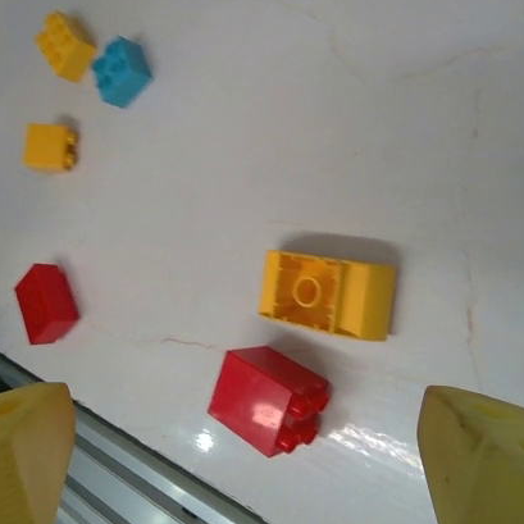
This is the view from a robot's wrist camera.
Prompt: Split the photo with one vertical cut so the yellow lego @ <335, 296> and the small blue brick @ <121, 69> land in different parts: is the small blue brick @ <121, 69> in the left or right part?
Response: left

Prompt: If the two were slid sideways, each keeping its distance from the camera, until they overlapped in the picture, which of the yellow lego @ <335, 296> or the yellow brick @ <50, 151> would be on top?
Response: the yellow lego

Prompt: If the robot's leftward approach in the camera view was meant to end in line with the small blue brick @ <121, 69>, which error did it make, stopped short or overshot?
Response: stopped short

Prompt: If the yellow brick @ <50, 151> and the yellow lego @ <335, 296> traded places, would the yellow lego @ <335, 296> end up to the left or right of the yellow brick @ <50, 151>?
Response: left

Prompt: If someone wrongly assumed the yellow lego @ <335, 296> and the yellow brick @ <50, 151> were equally far from the camera, would they underestimate or overestimate how big the yellow brick @ <50, 151> is compared with the yellow lego @ <335, 296>?
Response: underestimate

Prompt: To put the yellow brick @ <50, 151> dead centre, is aiming the camera a bit more to the left the correct fix?
Response: yes

